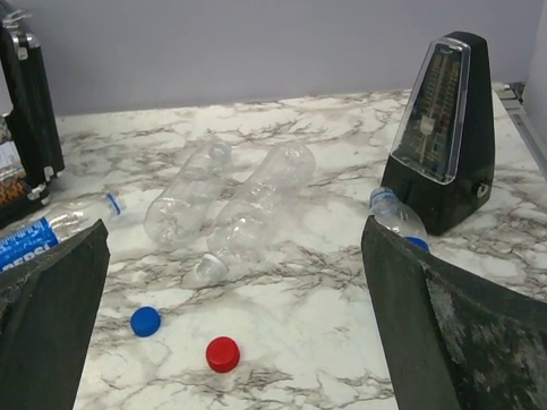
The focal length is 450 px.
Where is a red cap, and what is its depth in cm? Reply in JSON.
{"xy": [222, 351], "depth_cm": 41.9}
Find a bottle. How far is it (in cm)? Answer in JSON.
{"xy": [174, 218], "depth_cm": 51.5}
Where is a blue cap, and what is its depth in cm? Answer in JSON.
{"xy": [144, 319], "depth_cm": 46.0}
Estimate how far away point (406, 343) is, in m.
0.108
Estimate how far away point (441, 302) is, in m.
0.088
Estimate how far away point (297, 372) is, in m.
0.403
